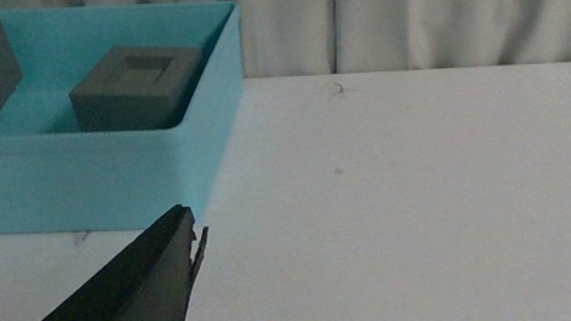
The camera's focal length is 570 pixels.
forward gap from the fingertips along the gripper's pointing direction to the rectangular-recess gray cube near 136,89 ... 13.6 in
forward gap from the fingertips along the gripper's pointing direction to the box near 22,193 ... 10.1 in
required lateral move for the box near 22,193 ... left
the rectangular-recess gray cube near 136,89 lateral displacement from the fingertips ... 7.8 in to the left
